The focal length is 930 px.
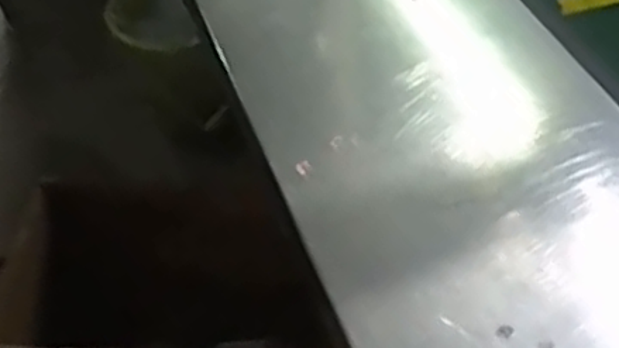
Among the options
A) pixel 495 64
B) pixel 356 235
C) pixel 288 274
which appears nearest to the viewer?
pixel 356 235

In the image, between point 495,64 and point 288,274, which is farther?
point 288,274

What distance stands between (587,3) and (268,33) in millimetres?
294

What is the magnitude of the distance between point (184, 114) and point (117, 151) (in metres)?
0.161

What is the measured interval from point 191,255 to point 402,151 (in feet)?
2.375

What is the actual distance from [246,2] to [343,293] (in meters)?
0.362

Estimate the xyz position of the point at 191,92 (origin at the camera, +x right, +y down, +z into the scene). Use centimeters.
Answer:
(-20.5, -14.3, 162.7)

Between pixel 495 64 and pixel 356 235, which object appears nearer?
pixel 356 235

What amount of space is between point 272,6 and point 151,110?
2.801ft

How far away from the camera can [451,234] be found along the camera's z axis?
0.624m

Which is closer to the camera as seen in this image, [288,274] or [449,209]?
[449,209]

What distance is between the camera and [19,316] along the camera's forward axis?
51.31 inches

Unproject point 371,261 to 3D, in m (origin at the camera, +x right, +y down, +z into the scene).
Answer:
(0.041, 0.058, 0.618)

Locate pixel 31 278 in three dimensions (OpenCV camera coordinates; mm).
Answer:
(-368, 137, 1279)

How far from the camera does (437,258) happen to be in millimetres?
613

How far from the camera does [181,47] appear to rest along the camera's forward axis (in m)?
1.605

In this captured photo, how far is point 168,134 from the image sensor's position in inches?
67.07

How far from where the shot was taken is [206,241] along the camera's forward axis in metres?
1.338

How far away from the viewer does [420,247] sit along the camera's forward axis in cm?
62.1

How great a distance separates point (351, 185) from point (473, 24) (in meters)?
0.208

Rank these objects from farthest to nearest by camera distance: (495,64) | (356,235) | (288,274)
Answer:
1. (288,274)
2. (495,64)
3. (356,235)

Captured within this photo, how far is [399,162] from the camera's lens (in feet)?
2.189

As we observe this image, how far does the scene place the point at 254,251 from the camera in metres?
1.368
